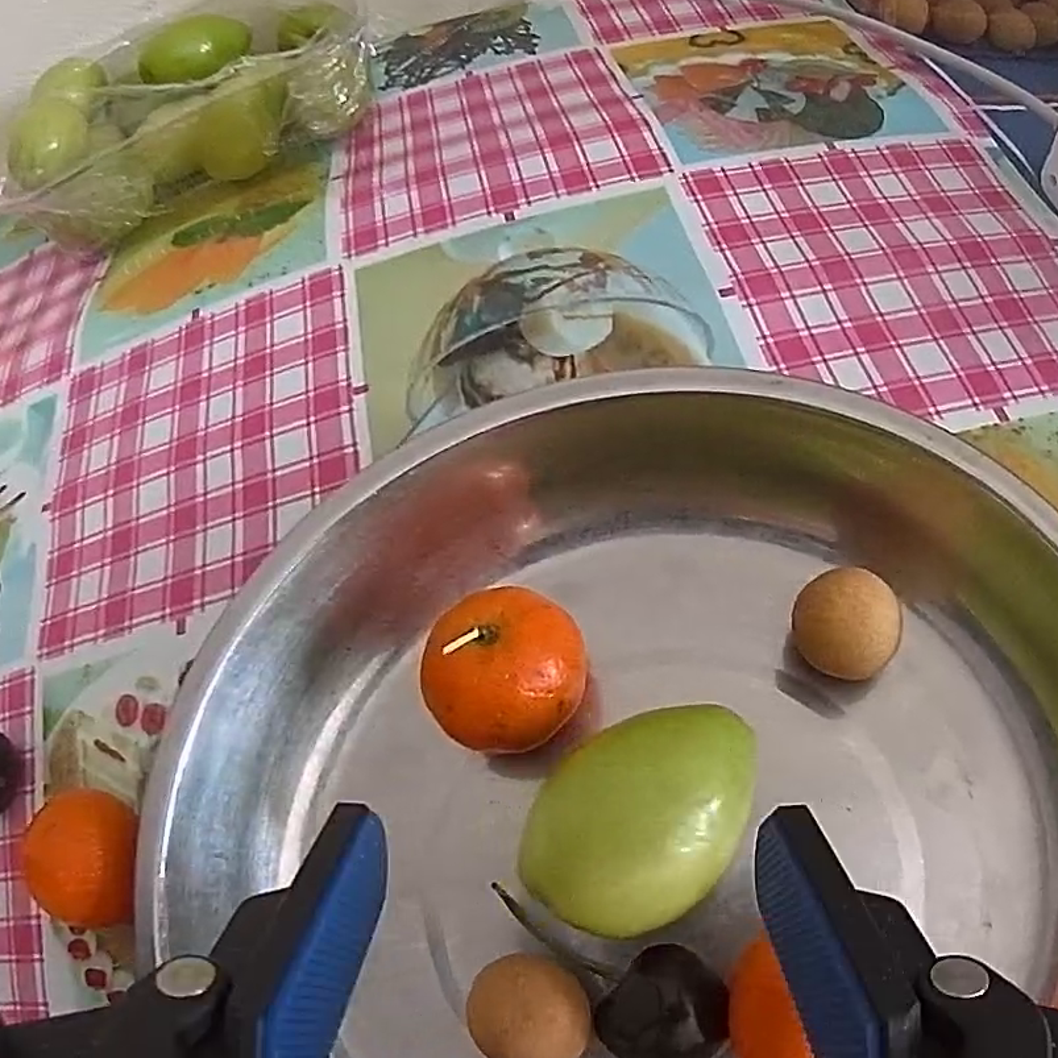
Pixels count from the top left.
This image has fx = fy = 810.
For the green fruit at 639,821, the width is four centimetres.
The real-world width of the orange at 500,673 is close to four centimetres.
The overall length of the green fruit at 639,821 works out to five centimetres.
